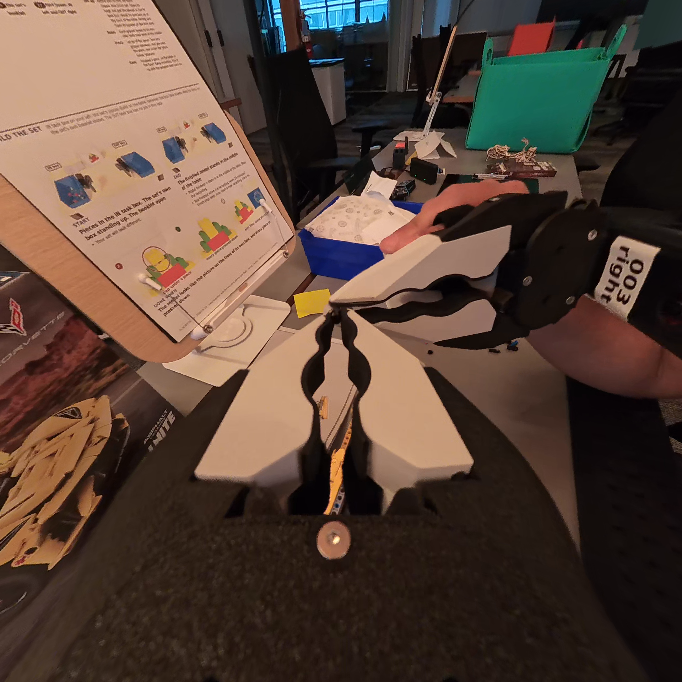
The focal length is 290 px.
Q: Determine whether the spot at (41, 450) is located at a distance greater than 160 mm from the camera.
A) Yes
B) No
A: A) Yes
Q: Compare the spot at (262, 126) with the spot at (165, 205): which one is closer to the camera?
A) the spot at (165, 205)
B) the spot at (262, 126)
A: A) the spot at (165, 205)
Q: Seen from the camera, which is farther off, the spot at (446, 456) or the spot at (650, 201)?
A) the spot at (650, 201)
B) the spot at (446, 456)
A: A) the spot at (650, 201)
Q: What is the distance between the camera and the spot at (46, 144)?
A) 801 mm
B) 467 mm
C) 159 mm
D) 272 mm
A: D) 272 mm
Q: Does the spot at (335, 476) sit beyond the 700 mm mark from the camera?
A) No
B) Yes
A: A) No
